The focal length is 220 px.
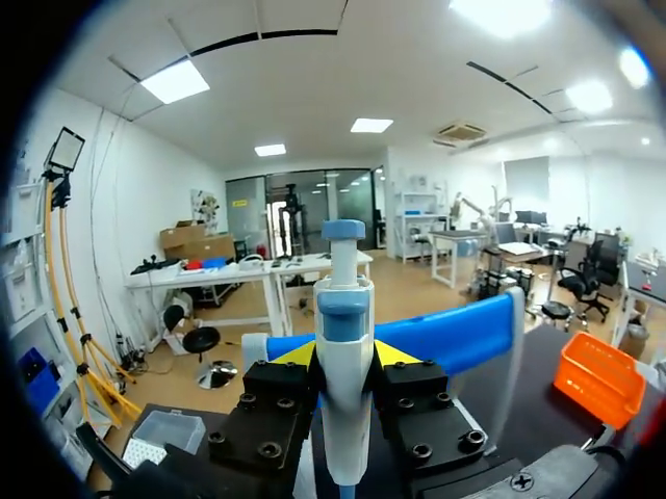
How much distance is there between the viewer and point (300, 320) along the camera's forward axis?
2.352 metres

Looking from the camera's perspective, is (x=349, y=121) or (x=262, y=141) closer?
(x=349, y=121)

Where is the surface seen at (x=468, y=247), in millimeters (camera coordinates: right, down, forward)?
(2794, -281, 4406)

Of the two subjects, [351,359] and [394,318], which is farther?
[394,318]

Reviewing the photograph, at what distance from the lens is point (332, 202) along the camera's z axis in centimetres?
563.6

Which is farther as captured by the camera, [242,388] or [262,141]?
[262,141]

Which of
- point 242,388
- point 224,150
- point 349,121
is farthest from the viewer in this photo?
point 224,150

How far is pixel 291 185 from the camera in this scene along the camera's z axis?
2.981m

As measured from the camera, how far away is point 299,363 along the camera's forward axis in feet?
0.297

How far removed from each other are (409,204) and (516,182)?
3207 millimetres

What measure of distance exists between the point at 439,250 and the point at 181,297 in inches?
177.55

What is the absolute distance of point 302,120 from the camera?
284.7 centimetres

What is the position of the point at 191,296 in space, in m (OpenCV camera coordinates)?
(-2.099, 0.502, 2.501)

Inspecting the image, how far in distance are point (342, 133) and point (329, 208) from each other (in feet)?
7.565

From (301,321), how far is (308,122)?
9.553ft

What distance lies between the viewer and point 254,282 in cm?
379.0

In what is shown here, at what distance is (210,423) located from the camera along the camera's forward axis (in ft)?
0.940

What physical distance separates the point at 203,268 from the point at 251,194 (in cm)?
423.0

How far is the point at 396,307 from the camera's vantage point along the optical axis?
2.495 metres

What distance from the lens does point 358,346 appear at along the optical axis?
91mm

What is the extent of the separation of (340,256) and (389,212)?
16.069ft

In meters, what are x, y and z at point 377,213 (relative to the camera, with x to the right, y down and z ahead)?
(0.890, -1.262, 5.830)

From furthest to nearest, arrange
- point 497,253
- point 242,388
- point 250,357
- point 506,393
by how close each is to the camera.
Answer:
1. point 497,253
2. point 242,388
3. point 506,393
4. point 250,357
